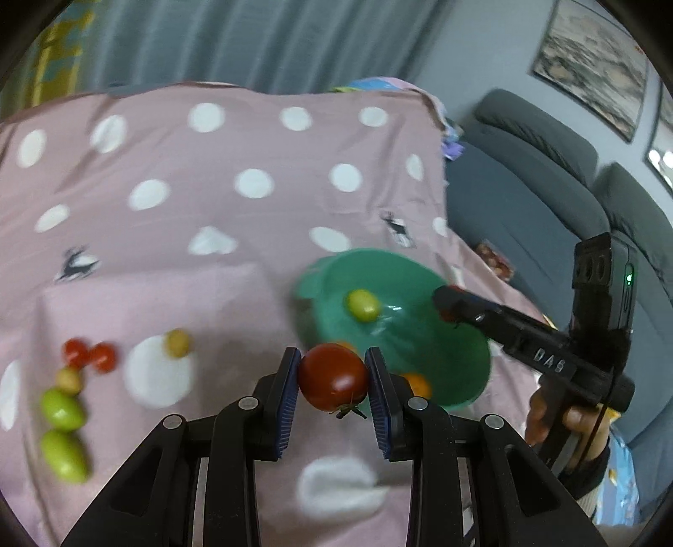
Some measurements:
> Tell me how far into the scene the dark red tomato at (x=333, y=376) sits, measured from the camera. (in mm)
roughly 100 millimeters
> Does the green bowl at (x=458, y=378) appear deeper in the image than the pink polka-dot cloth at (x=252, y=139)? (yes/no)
no
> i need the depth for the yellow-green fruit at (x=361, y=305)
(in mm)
roughly 309 millimeters
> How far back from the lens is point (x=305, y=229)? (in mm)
roughly 431 millimeters
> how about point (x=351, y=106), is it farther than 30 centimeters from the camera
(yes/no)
yes
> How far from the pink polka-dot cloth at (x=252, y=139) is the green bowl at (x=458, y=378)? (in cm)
roughly 54.0 centimeters
